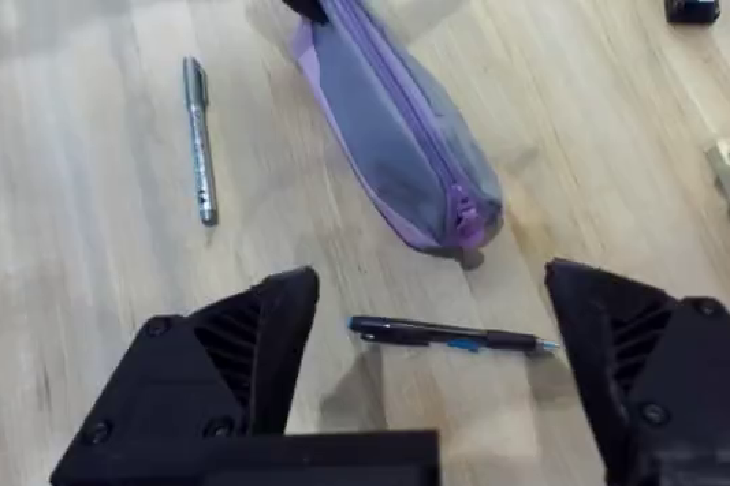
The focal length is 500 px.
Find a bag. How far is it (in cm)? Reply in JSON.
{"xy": [425, 172], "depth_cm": 29.1}
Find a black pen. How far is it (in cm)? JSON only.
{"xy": [379, 329], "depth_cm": 34.1}
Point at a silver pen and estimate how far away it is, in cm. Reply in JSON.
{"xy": [194, 74], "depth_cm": 39.6}
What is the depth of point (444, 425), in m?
0.331
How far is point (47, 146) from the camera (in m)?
0.385
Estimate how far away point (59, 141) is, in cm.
38.6
